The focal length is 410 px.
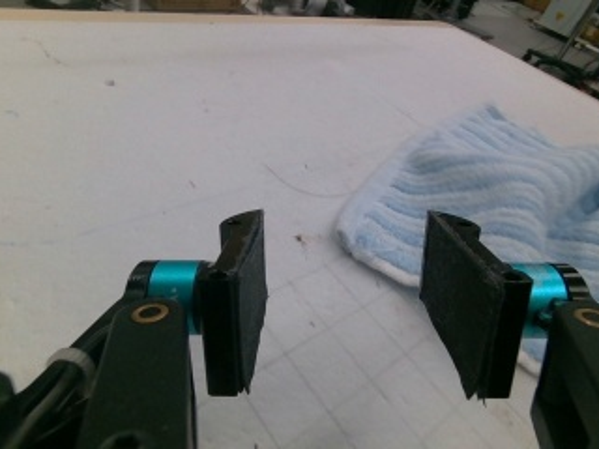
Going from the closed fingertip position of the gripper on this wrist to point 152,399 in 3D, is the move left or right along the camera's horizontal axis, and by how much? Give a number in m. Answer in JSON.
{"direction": "left", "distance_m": 0.029}

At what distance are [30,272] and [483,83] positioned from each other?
1.425 ft

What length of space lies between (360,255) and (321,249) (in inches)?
0.73

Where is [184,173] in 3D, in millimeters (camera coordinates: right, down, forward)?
(-56, -25, 199)

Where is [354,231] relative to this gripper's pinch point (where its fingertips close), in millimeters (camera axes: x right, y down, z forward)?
(15, -4, 82)

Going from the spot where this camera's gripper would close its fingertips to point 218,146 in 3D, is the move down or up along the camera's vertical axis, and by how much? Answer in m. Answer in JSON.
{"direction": "up", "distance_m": 0.050}

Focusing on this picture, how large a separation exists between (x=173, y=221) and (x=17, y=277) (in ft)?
0.191

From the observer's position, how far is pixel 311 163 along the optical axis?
0.231 m

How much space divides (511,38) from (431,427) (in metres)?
3.842

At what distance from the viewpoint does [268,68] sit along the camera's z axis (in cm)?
31.5

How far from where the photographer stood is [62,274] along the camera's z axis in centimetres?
14.3

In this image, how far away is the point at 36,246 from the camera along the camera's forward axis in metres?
0.149

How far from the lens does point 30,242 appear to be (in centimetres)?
14.9

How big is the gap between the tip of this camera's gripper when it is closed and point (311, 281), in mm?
57

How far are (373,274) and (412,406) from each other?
59 mm

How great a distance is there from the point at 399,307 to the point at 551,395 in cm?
10.2

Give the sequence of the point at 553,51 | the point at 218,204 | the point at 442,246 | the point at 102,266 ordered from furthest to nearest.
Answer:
1. the point at 553,51
2. the point at 218,204
3. the point at 102,266
4. the point at 442,246

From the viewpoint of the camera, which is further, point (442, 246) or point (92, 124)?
point (92, 124)

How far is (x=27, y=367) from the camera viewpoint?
0.118 m

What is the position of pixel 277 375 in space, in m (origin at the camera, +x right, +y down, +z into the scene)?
(-0.007, 0.050, 0.135)

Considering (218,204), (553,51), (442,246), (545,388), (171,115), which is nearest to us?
(545,388)

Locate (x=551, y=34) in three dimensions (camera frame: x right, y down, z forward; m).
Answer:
(2.238, -1.690, 3.547)

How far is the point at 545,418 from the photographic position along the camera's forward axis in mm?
67

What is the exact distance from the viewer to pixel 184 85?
263 millimetres

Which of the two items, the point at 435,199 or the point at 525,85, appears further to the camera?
the point at 525,85

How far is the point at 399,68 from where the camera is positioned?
0.392 meters

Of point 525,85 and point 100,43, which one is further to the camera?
point 525,85
